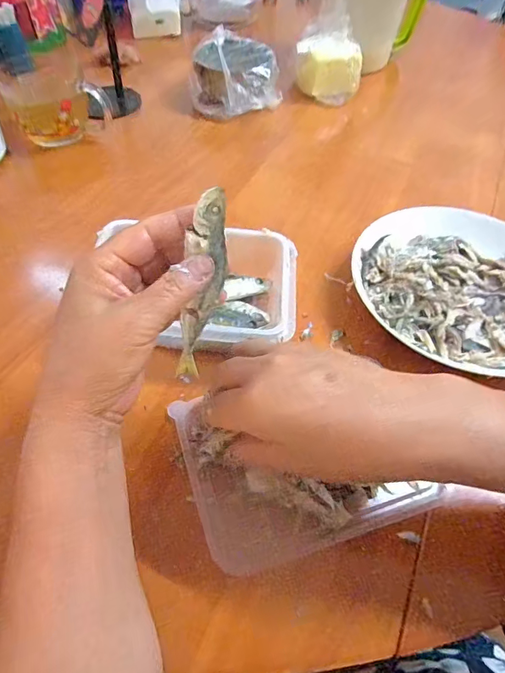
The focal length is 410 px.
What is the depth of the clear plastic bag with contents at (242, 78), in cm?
62.4
